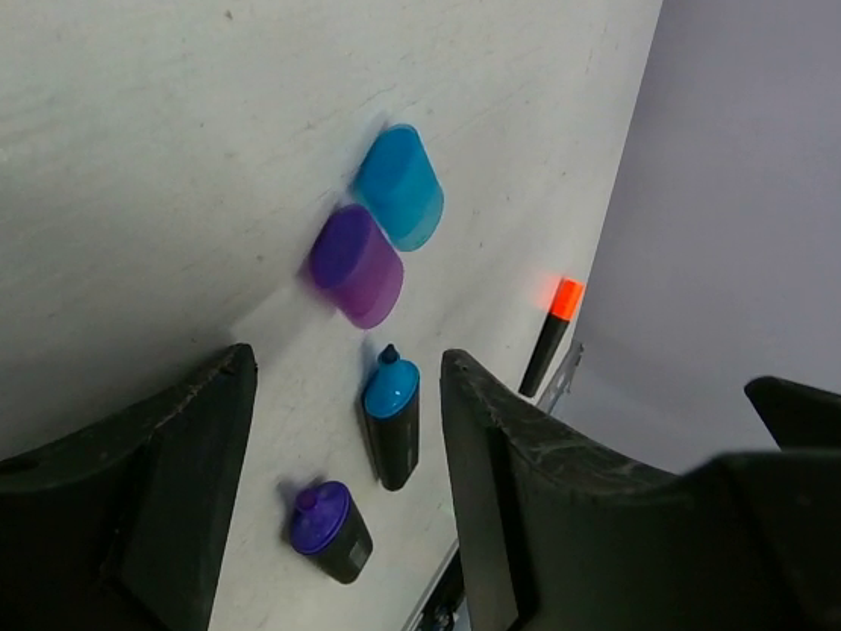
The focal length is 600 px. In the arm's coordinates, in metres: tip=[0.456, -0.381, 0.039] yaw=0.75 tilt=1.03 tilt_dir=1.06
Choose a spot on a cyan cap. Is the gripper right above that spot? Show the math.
Cyan cap: at (397, 185)
Spot straight below the gripper: (271, 329)
Offset right in the image ≈ 0.041 m
Offset up in the image ≈ 0.030 m
Image right, in the arm's axes = (cos(yaw), sin(yaw)) = (cos(0.75), sin(0.75)) = (0.732, 0.682)
Image up, in the arm's axes = (-sin(yaw), cos(yaw)) = (-0.682, 0.732)
Move = offset right × image right + offset up × image up = 0.041 × (0.732, 0.682) + 0.030 × (-0.682, 0.732) = (0.010, 0.050) m
Goal = tip + move = (0.456, -0.381) + (0.010, 0.050) = (0.466, -0.331) m
Distance to move = √(0.010² + 0.050²) = 0.051 m
Lined up (within 0.02 m)? 0.051 ≥ 0.02, so no
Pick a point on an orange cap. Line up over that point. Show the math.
Orange cap: at (565, 302)
Spot straight below the gripper: (271, 329)
Offset right in the image ≈ 0.332 m
Offset up in the image ≈ -0.191 m (measured in the arm's xy plane; from this camera angle, the point appears above the landing spot)
Image right, in the arm's axes = (cos(yaw), sin(yaw)) = (cos(0.75), sin(0.75)) = (0.732, 0.682)
Image up, in the arm's axes = (-sin(yaw), cos(yaw)) = (-0.682, 0.732)
Move = offset right × image right + offset up × image up = 0.332 × (0.732, 0.682) + (-0.191) × (-0.682, 0.732) = (0.373, 0.087) m
Goal = tip + move = (0.456, -0.381) + (0.373, 0.087) = (0.829, -0.294) m
Distance to move = √(0.373² + 0.087²) = 0.383 m
Lined up before moving (within 0.02 m)? 0.383 ≥ 0.02, so no
